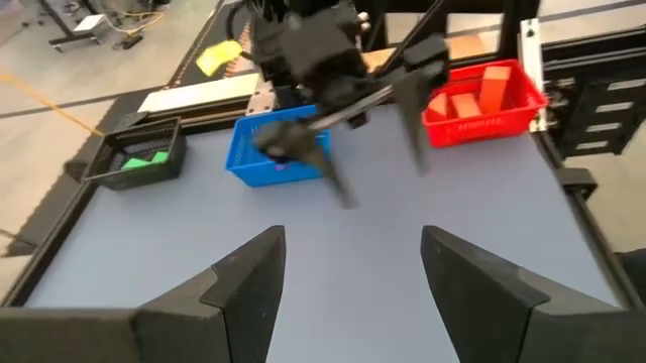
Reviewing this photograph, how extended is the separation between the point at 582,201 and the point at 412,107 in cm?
25.1

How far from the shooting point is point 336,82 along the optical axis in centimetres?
27.8

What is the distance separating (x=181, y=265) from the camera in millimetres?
442

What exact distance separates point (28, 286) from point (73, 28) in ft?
15.688

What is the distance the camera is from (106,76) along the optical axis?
3113mm

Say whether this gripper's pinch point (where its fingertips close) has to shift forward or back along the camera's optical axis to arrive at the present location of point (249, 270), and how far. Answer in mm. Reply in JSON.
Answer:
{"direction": "back", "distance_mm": 37}

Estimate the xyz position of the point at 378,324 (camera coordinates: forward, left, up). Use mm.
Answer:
(338, -54, -145)

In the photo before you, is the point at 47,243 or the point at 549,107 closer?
the point at 47,243

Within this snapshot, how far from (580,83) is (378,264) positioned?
440 millimetres

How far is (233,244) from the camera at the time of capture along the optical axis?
0.446 metres

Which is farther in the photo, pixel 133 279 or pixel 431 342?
pixel 133 279

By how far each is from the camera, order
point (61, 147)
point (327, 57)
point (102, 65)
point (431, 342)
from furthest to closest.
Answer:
point (102, 65)
point (61, 147)
point (431, 342)
point (327, 57)

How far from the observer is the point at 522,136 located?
45.2cm

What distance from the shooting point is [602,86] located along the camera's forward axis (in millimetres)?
496

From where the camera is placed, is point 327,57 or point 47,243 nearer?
point 327,57

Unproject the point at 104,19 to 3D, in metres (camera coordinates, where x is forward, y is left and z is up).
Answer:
(3.913, 2.677, 2.001)

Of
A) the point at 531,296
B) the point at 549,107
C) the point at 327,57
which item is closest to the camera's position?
the point at 531,296

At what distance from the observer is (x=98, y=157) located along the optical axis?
0.569 m

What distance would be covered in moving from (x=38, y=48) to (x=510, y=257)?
5.614 meters

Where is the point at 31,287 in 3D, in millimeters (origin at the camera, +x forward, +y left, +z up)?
(469, 426, -150)

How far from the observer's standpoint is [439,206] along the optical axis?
41.1 cm

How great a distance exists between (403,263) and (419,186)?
11.6 centimetres

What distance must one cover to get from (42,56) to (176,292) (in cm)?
529.8

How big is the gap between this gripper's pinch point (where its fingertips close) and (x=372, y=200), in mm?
335

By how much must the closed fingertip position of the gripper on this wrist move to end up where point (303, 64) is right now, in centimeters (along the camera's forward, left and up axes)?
(14.5, 2.7, 11.3)

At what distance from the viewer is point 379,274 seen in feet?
1.221

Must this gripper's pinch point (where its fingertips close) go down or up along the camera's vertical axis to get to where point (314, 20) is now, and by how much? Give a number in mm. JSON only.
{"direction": "up", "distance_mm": 143}
